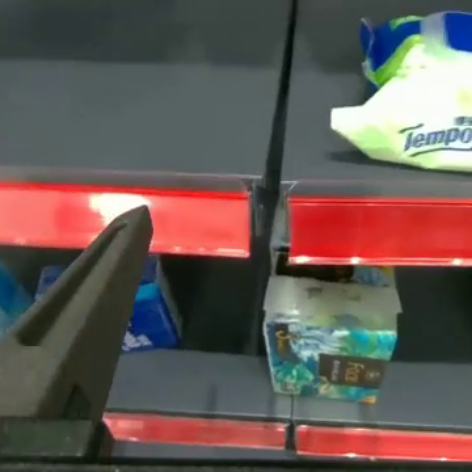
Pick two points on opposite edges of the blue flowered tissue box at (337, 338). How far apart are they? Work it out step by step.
Physical span ≈ 13.4 cm
Edges: (265, 337), (395, 340)
Span in pixels = √((395 − 265)² + (340 − 337)²) = 130 px
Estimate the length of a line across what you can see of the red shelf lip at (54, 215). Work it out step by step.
Physical span ≈ 4.0 cm
Edges: (54, 245), (56, 183)
Span in pixels = √((56 − 54)² + (245 − 183)²) = 62 px
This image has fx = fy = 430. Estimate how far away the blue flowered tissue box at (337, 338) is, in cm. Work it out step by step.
Distance = focal length × physical span / span in pixels = 430 × 13.4 / 130 = 44.3 cm
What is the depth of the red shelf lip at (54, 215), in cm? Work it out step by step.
Distance = focal length × physical span / span in pixels = 430 × 4.0 / 62 = 27.7 cm
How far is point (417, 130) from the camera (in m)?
0.227
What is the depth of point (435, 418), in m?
0.561
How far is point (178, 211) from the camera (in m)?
0.249
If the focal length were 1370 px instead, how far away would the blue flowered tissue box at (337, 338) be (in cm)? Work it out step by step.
Distance = focal length × physical span / span in pixels = 1370 × 13.4 / 130 = 141.2 cm
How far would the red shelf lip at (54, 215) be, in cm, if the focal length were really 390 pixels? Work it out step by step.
Distance = focal length × physical span / span in pixels = 390 × 4.0 / 62 = 25.2 cm
